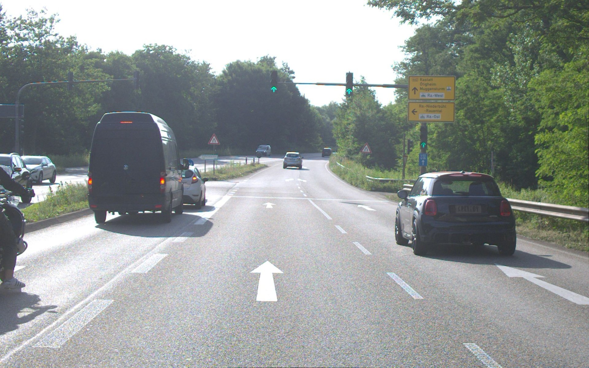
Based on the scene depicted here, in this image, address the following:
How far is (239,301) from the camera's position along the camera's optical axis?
38.9 feet

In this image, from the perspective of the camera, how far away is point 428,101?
51.5 meters

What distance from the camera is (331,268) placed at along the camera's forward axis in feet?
51.7

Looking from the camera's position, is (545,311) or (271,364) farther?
(545,311)

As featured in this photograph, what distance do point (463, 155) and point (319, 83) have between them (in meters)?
27.1

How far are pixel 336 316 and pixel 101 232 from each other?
13.1 m

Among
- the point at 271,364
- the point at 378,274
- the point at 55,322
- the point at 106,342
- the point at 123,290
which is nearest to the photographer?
the point at 271,364

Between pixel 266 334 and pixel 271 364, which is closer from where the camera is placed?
pixel 271 364

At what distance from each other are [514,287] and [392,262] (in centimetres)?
348

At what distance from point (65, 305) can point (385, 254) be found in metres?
7.98

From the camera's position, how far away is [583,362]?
8450mm

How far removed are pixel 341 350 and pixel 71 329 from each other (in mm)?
2614

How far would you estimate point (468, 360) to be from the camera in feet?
27.7

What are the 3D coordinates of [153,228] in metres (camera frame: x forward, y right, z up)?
(24.80, -3.27, -1.14)

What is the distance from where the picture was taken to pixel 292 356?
8562mm

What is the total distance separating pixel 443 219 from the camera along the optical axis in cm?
1688

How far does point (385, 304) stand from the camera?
11.8m

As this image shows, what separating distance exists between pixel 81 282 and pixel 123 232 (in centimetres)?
982

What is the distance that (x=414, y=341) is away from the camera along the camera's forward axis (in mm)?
9248

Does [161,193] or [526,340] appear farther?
[161,193]

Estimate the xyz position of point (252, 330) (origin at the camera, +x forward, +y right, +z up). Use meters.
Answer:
(9.88, -0.38, -1.40)

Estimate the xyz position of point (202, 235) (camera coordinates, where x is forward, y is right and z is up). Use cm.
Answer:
(2270, -196, -119)

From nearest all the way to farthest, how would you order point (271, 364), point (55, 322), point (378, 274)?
point (271, 364), point (55, 322), point (378, 274)
